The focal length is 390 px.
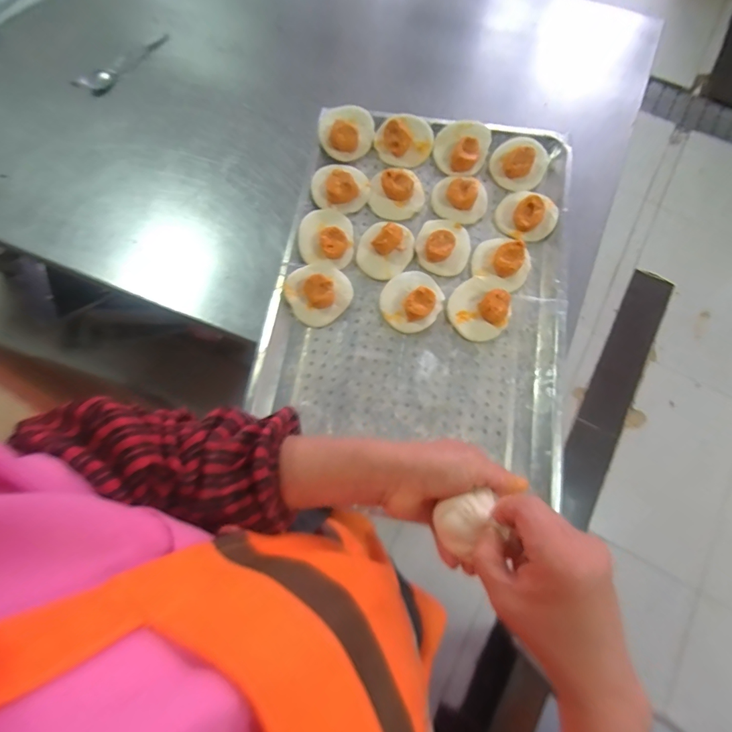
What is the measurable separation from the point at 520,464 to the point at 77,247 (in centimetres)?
67.4

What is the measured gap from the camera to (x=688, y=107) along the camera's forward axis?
1507 millimetres

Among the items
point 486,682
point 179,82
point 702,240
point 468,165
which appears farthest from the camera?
point 702,240

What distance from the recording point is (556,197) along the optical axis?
0.555 metres

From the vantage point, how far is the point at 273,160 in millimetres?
613

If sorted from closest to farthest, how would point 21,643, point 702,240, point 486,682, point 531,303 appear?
point 21,643 → point 531,303 → point 486,682 → point 702,240

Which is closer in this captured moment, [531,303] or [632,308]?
[531,303]

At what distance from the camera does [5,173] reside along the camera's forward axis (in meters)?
0.614

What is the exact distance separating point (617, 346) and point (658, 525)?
512mm

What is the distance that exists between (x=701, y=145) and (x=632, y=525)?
141.0 cm

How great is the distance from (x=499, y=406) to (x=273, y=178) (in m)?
0.478

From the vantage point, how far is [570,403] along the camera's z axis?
3.628ft

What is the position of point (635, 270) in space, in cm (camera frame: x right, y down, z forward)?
(87.1, -30.9, 125.2)

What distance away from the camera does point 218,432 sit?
278 millimetres

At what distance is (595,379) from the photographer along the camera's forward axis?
3.864ft

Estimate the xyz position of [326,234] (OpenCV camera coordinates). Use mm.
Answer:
(-54, -180, 532)

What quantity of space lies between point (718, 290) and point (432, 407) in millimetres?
1330

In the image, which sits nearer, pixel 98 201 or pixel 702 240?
pixel 98 201

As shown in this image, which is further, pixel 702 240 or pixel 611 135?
pixel 702 240

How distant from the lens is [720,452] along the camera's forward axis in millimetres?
1051

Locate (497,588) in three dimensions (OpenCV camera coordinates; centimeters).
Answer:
(7.3, 12.3, 21.4)

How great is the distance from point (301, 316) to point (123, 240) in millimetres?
295

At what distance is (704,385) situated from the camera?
1127 millimetres
